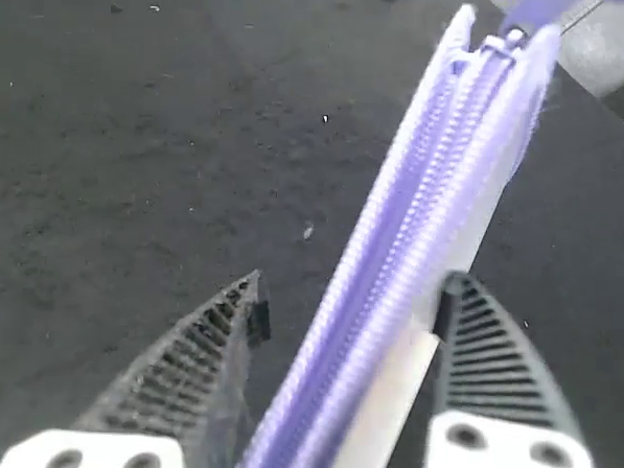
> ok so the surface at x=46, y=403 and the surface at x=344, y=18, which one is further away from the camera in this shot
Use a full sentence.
From the camera's viewpoint, the farther of the surface at x=46, y=403 and the surface at x=344, y=18 is the surface at x=344, y=18.
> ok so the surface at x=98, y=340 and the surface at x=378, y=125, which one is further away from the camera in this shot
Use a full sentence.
From the camera's viewpoint, the farther of the surface at x=98, y=340 and the surface at x=378, y=125 is the surface at x=378, y=125.
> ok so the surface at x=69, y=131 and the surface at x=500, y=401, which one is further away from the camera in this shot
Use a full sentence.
From the camera's viewpoint, the farther of the surface at x=69, y=131 and the surface at x=500, y=401 is the surface at x=69, y=131.
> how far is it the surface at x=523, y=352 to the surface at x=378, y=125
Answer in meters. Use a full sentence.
The surface at x=523, y=352 and the surface at x=378, y=125 are 0.301 m apart.
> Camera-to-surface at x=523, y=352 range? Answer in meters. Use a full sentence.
The camera sees the surface at x=523, y=352 at a depth of 0.097 m.
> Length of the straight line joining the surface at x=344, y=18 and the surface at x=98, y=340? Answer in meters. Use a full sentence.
The 3D distance between the surface at x=344, y=18 and the surface at x=98, y=340 comes to 0.366 m.
